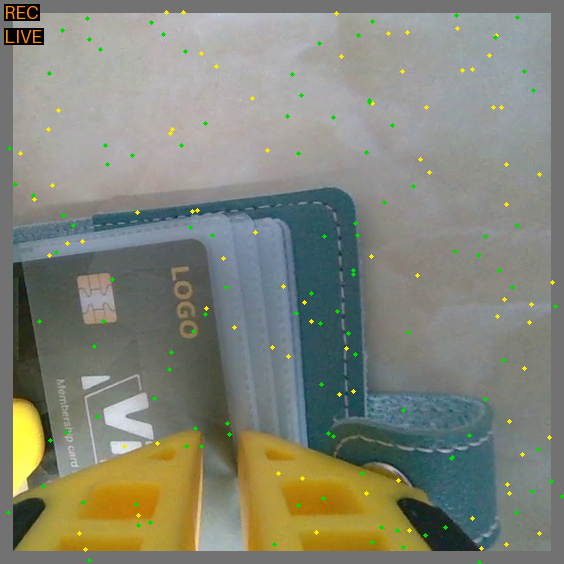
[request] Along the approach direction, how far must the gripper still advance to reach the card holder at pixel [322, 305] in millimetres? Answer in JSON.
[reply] {"estimate_mm": 5}
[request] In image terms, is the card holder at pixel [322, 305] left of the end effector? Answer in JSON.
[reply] {"estimate": false}
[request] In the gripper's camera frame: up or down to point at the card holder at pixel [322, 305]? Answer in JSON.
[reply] {"estimate": "up"}
